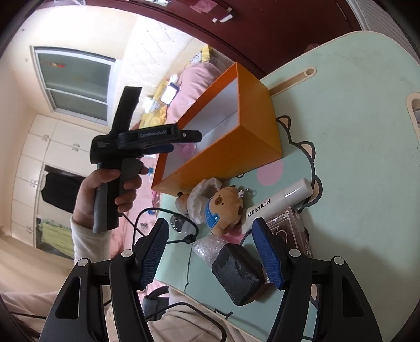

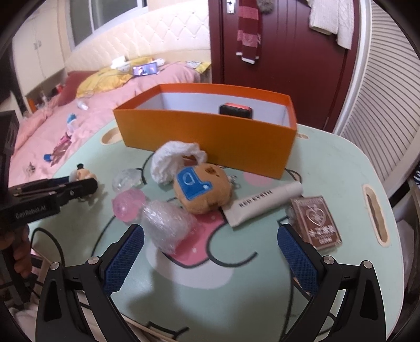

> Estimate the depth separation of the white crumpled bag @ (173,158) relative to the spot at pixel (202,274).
4.8 centimeters.
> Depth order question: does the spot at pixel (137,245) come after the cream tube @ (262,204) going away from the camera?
No.
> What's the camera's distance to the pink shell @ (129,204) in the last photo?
14.5 centimeters.
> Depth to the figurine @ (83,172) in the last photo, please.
15.8 centimeters.
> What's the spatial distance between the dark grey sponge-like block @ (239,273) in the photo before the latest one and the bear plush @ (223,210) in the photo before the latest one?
6.9 centimeters.
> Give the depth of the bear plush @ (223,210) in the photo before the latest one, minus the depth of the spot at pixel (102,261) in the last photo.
10.6 centimeters.
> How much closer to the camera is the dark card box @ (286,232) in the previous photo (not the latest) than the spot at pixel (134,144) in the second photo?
11.6 centimeters.
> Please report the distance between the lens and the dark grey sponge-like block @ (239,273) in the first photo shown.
12.2 centimeters.
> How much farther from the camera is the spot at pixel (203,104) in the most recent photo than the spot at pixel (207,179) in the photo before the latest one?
5.4 centimeters.
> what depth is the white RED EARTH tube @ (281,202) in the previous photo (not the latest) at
12.7 centimeters.
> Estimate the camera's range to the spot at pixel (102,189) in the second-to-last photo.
17.5 centimeters.
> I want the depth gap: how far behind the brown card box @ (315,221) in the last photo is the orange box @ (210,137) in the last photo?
5.2 centimeters.
